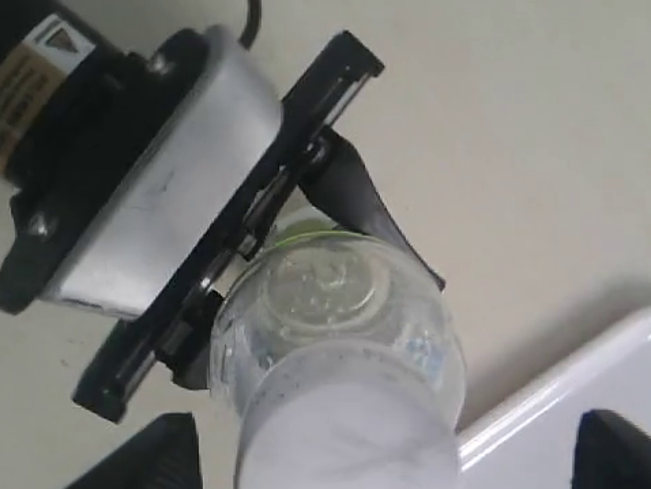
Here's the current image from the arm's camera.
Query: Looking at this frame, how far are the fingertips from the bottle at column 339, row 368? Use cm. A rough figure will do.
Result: 2
